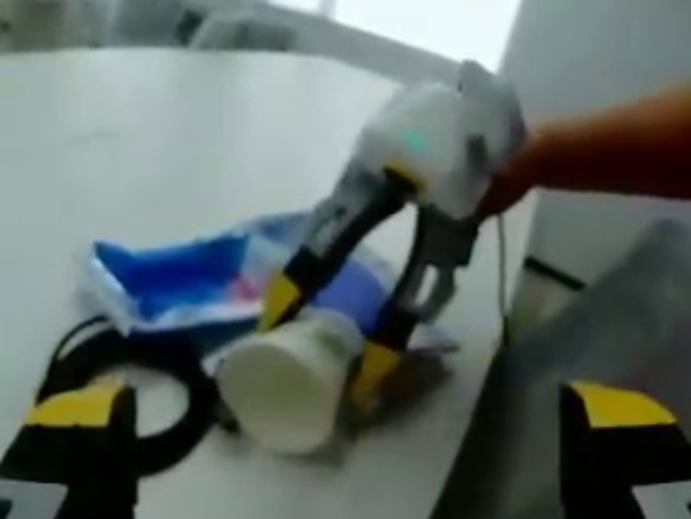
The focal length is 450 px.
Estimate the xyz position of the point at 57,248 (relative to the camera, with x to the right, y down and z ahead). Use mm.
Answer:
(-247, -2, 327)

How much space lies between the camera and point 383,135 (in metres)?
0.207

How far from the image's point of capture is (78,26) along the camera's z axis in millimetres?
2370

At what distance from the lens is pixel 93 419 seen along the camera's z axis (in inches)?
3.35

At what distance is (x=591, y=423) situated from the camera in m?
0.088

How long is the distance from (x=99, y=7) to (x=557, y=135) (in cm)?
326.9

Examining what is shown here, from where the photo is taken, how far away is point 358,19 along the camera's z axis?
2398 mm

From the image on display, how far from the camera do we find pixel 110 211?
0.402m

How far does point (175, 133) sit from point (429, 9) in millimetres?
2126

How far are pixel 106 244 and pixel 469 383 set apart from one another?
289 mm

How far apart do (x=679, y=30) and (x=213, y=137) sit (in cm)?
242.4

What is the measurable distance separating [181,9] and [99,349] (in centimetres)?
265.7

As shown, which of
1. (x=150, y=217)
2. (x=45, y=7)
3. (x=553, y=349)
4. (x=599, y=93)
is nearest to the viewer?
(x=553, y=349)

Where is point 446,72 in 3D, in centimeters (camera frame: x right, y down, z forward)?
(57.3, -103.9, 230.5)

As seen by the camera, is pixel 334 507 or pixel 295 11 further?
pixel 295 11

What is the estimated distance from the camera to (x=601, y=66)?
1.916 meters

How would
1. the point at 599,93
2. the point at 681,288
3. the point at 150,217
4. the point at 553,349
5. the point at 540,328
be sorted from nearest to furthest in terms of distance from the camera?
the point at 681,288
the point at 553,349
the point at 540,328
the point at 150,217
the point at 599,93

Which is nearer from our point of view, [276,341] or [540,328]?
[276,341]

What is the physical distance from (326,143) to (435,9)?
6.309 ft

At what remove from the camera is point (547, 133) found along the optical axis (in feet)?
0.945

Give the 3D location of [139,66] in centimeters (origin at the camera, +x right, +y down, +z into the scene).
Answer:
(-51.3, -46.4, 94.3)

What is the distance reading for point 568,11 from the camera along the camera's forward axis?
1881 mm

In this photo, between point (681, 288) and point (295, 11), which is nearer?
point (681, 288)
